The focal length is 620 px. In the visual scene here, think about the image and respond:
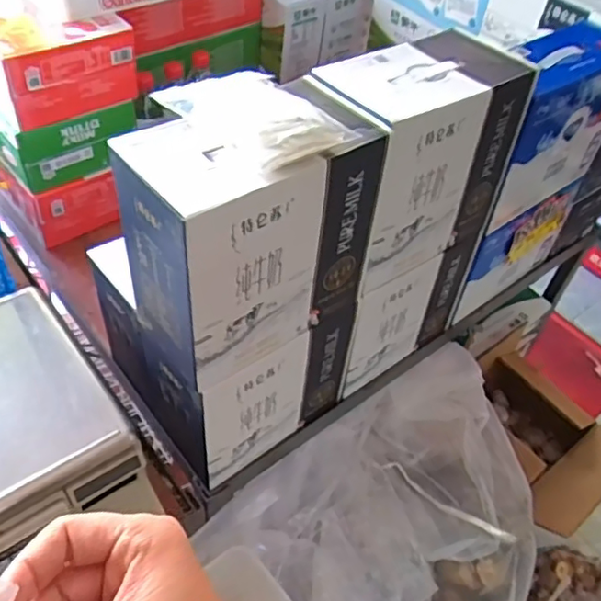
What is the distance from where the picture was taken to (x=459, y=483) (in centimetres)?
97.5

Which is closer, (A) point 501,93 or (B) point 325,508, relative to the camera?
(A) point 501,93

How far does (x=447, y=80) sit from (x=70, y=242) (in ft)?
2.183

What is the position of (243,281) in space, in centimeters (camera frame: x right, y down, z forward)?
(-5.1, -1.7, 54.6)

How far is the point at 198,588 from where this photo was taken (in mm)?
265

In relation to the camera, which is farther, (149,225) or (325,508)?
(325,508)

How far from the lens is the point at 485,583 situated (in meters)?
0.920

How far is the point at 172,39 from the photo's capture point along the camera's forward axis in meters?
1.072

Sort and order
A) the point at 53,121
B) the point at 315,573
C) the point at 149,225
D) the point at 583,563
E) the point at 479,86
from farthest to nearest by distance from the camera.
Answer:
the point at 583,563, the point at 53,121, the point at 315,573, the point at 479,86, the point at 149,225

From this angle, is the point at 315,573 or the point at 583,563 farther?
the point at 583,563

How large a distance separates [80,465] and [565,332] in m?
1.682

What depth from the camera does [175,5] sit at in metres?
1.040

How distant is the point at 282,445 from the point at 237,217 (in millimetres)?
429

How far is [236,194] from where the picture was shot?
486mm

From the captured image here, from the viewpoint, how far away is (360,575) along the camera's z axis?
826 mm

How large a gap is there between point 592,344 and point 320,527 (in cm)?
142.3

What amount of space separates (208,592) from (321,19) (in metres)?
1.122

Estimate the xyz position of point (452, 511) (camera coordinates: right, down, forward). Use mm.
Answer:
(231, 321, 939)

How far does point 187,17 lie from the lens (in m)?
1.068

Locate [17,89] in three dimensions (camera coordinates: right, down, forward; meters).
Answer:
(-0.386, -0.287, 0.840)

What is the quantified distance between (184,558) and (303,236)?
33.8 cm

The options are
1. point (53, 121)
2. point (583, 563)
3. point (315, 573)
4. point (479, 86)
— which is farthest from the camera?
point (583, 563)

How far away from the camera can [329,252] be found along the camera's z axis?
601mm
